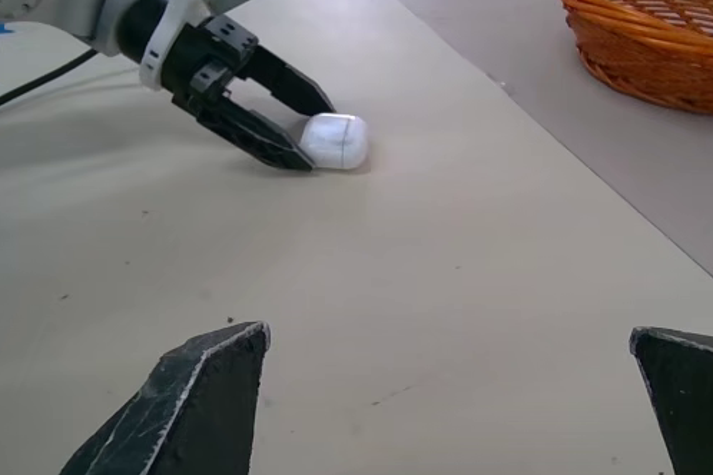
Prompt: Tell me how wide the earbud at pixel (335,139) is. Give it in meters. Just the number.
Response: 0.044

